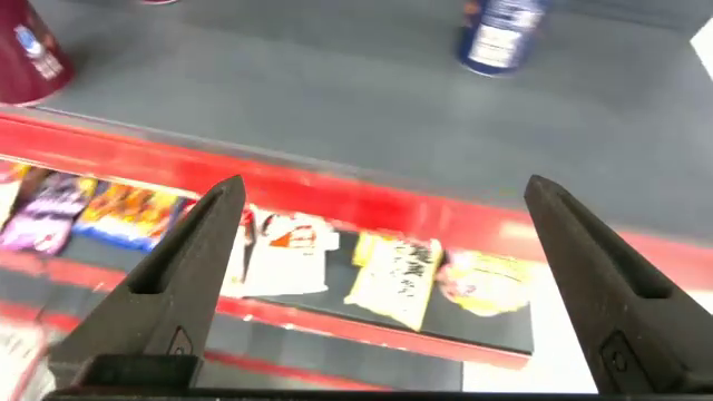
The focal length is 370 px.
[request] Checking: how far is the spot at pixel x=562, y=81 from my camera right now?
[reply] Roughly 352 mm from the viewpoint.
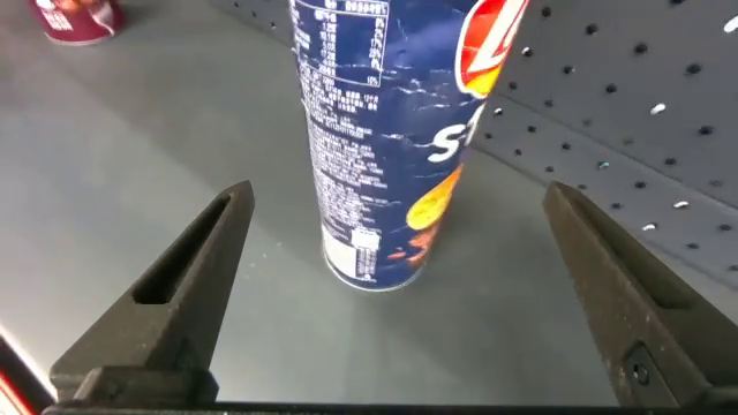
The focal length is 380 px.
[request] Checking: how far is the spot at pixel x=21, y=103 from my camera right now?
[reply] Roughly 292 mm from the viewpoint.
